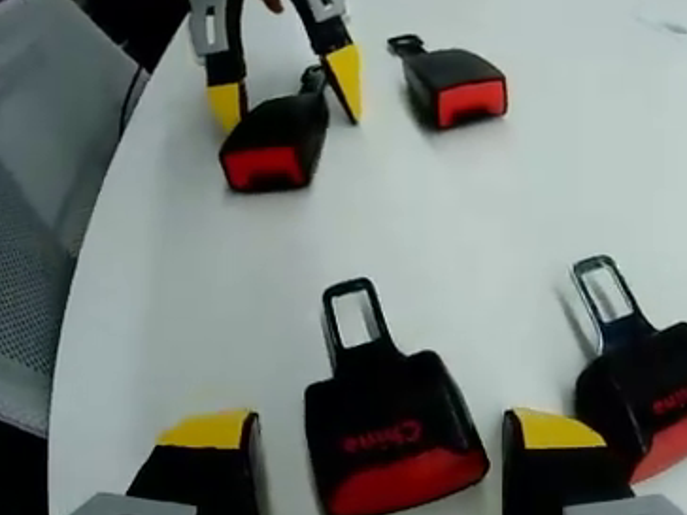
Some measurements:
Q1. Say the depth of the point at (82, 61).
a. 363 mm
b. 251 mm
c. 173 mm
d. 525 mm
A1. a.

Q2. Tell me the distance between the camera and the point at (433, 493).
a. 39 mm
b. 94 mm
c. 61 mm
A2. b.

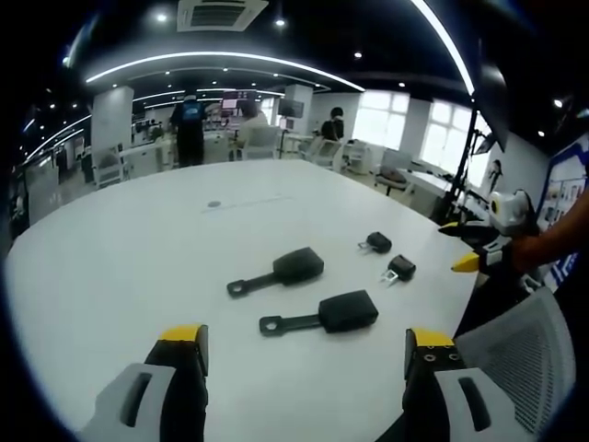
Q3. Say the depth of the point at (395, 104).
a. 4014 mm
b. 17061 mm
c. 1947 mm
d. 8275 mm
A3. a.

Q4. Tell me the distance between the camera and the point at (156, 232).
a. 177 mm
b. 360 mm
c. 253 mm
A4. b.

